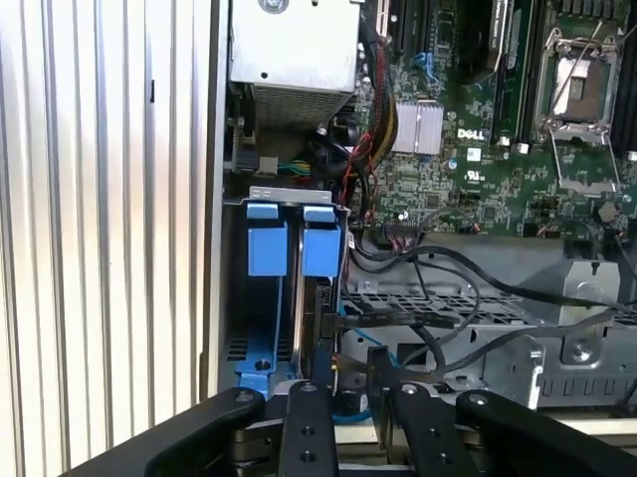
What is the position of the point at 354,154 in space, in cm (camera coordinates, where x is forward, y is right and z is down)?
(27.6, 2.6, -6.3)

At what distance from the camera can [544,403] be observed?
316 millimetres

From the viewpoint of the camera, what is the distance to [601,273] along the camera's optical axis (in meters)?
0.31

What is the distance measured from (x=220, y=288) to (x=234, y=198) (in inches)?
2.00

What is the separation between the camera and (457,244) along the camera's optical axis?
0.39 metres

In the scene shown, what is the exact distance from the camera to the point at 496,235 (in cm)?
38.0

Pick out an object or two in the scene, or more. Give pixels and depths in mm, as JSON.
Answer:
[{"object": "bare processor socket", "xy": [580, 94], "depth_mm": 366}]

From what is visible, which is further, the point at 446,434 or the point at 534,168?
the point at 534,168

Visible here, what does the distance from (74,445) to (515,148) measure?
49.4cm

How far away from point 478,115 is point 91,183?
35.1cm

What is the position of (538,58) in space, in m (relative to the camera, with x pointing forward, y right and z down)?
(0.352, 0.200, -0.168)

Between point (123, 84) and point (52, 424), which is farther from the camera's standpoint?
point (52, 424)

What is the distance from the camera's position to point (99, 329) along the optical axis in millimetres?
360

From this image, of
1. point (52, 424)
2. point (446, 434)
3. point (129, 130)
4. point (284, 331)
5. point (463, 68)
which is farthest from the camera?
point (52, 424)

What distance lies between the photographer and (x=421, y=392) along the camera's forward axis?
0.10 meters

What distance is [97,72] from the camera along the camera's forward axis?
1.085 feet

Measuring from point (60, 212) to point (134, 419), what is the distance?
20.7cm

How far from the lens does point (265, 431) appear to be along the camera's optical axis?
92mm
